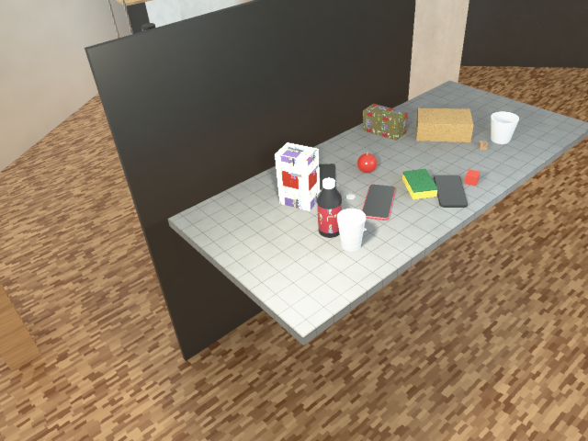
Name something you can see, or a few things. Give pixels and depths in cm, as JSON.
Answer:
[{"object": "cup", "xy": [351, 232], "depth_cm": 122.0}, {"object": "phone", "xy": [450, 191], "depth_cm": 142.8}, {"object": "box", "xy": [444, 125], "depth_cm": 163.1}]

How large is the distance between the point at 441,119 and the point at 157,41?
91.3 cm

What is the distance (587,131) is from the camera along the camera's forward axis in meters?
1.67

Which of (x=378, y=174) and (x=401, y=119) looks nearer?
(x=378, y=174)

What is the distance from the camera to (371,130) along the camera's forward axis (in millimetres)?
1740

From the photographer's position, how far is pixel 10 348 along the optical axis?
2032 millimetres

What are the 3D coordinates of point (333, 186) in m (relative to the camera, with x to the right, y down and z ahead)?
(0.098, -0.085, 1.242)

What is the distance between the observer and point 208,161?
1697 millimetres

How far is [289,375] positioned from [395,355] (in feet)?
1.42

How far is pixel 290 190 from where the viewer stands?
4.591ft

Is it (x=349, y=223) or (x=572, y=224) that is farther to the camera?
(x=572, y=224)

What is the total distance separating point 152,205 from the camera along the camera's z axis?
1627 millimetres

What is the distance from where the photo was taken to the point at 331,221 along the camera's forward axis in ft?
4.21

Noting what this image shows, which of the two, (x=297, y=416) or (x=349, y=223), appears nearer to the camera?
(x=349, y=223)

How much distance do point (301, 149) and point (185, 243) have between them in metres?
0.65

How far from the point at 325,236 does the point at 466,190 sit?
0.45 meters

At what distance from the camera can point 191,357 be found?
208.2cm

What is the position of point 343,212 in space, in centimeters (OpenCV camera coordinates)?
(12.2, -1.9, 125.4)
